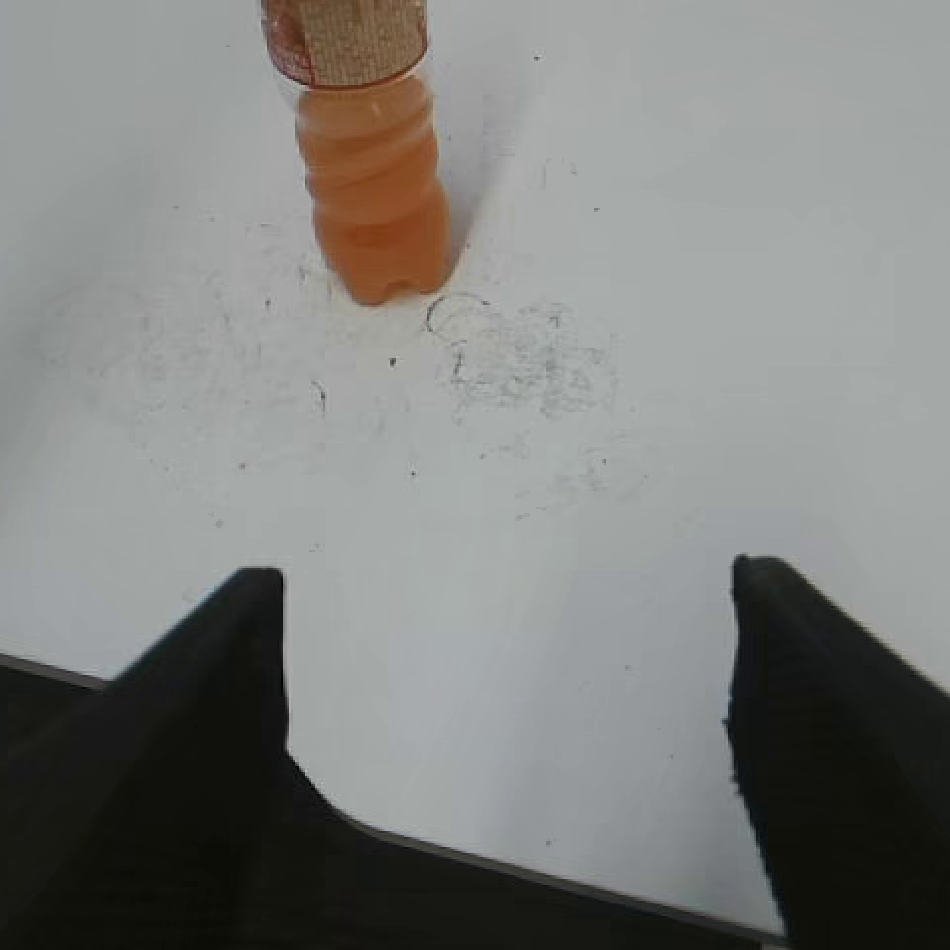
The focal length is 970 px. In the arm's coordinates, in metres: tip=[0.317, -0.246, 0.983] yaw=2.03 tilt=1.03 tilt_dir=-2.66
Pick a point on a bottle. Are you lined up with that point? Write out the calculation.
Bottle: at (349, 58)
Spot straight below the gripper: (527, 923)
Offset right in the picture ≈ -0.051 m
Offset up in the picture ≈ 0.239 m
Picture right, in the arm's axes = (cos(yaw), sin(yaw)) = (cos(2.03), sin(2.03)) = (-0.443, 0.896)
Picture up, in the arm's axes = (-sin(yaw), cos(yaw)) = (-0.896, -0.443)
Move = offset right × picture right + offset up × picture up = -0.051 × (-0.443, 0.896) + 0.239 × (-0.896, -0.443) = (-0.192, -0.152) m
New position = tip + move = (0.317, -0.246) + (-0.192, -0.152) = (0.125, -0.398) m
Length of the move = √((-0.192)² + (-0.152)²) = 0.245 m
Lined up (within 0.02 m)? 0.245 ≥ 0.02, so no
